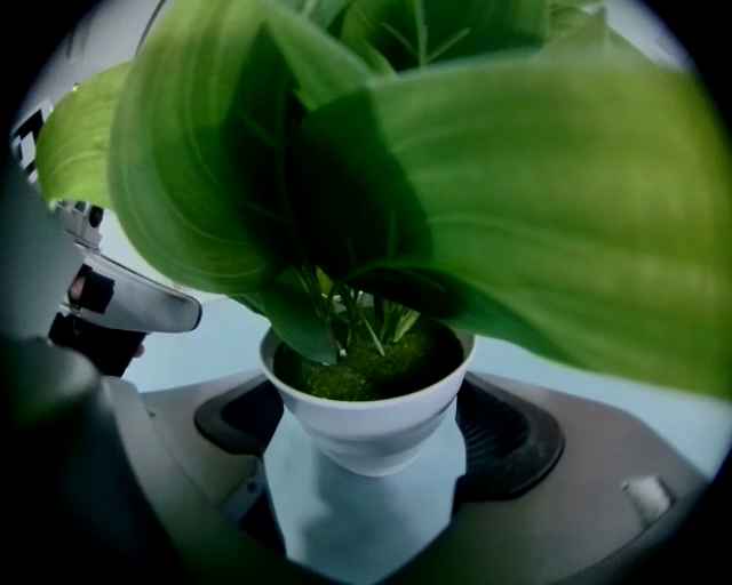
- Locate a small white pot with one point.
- (368, 417)
